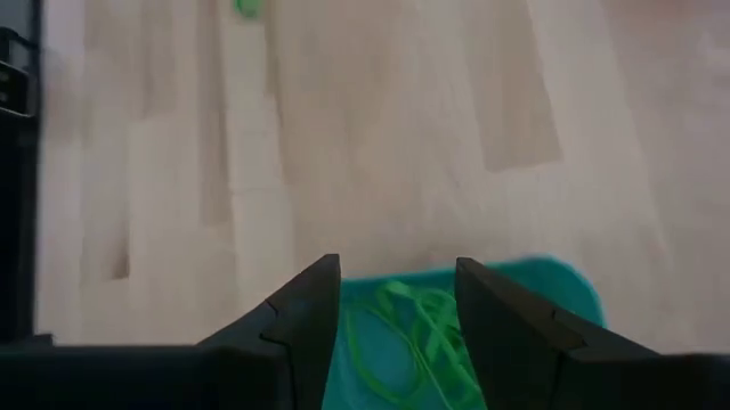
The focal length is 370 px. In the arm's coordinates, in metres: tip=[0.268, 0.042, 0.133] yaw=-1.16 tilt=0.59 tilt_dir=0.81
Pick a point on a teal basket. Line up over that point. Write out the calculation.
Teal basket: pixel (545, 275)
Where the gripper would land: (434, 272)
Offset right in the picture: about 0.057 m
Offset up in the picture: about -0.001 m
Picture right, in the arm's axes = (cos(yaw), sin(yaw)) = (cos(-1.16), sin(-1.16)) = (0.399, -0.917)
Picture up, in the arm's axes = (-sin(yaw), cos(yaw)) = (0.917, 0.399)
Move = offset right * picture right + offset up * picture up = 0.057 * (0.399, -0.917) + (-0.001) * (0.917, 0.399) = (0.022, -0.053) m
Target = tip + move = (0.268, 0.042) + (0.022, -0.053) = (0.290, -0.011) m
Length of the move = sqrt(0.022^2 + (-0.053)^2) = 0.057 m
Lined up before the move (within 0.02 m)? 0.057 >= 0.02, so no
